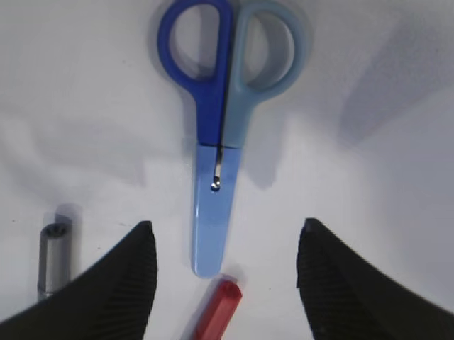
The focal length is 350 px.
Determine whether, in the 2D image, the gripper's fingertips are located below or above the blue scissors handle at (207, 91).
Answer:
Below.
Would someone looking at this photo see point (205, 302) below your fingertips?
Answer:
Yes.
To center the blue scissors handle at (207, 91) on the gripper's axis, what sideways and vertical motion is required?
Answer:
Left: 0.6 centimeters and up: 4.1 centimeters.
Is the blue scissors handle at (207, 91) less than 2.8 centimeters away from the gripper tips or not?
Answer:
No.
